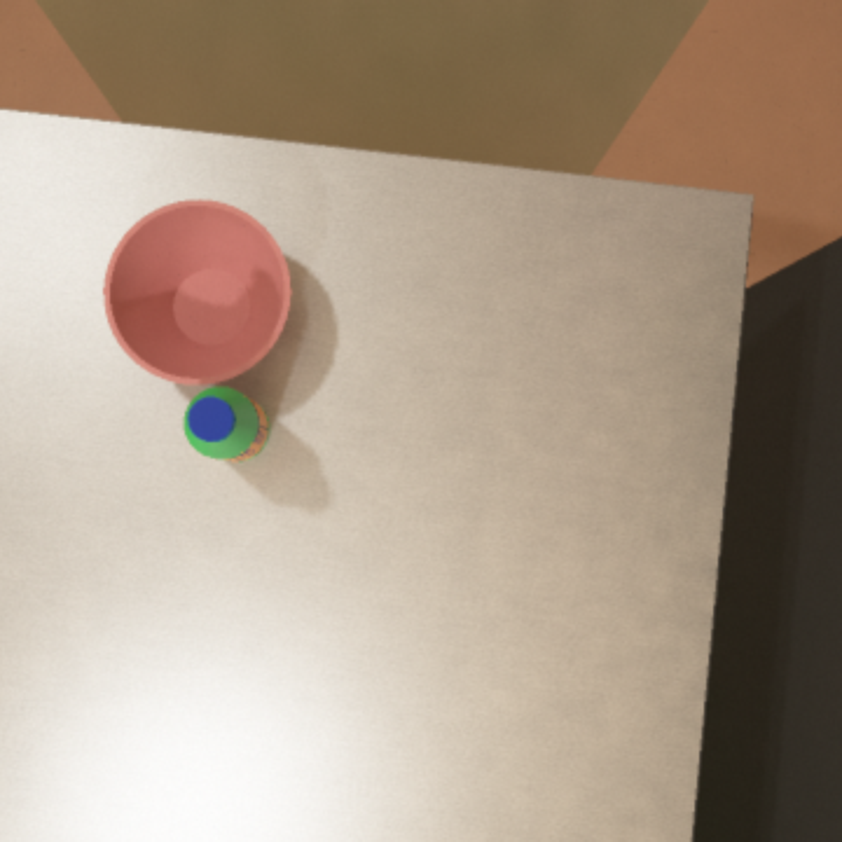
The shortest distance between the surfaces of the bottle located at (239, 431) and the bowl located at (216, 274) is 0.2 inches.
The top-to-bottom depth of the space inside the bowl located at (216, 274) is 2.4 inches.
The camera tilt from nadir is 4 deg.
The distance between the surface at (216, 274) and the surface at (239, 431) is 6.6 inches.
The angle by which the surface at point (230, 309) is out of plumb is 90 deg.
